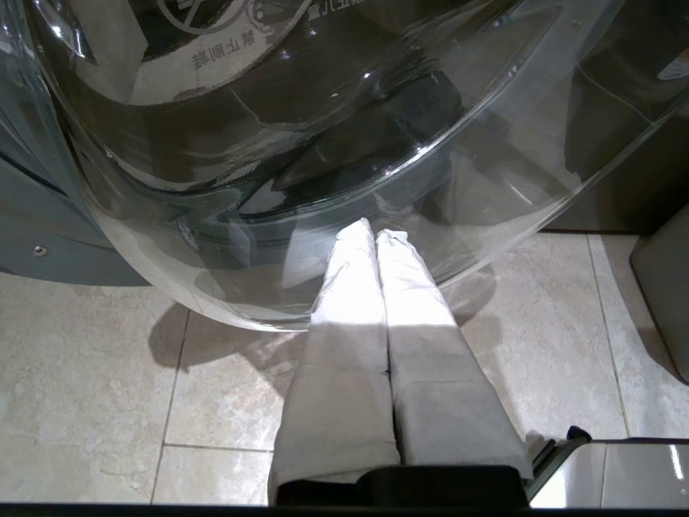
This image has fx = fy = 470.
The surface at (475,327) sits 743 mm from the camera.
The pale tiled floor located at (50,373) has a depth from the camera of 691 mm.
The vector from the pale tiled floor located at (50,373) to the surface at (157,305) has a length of 182 mm.
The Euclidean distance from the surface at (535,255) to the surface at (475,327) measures 176 mm.
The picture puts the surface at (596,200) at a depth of 731 mm.
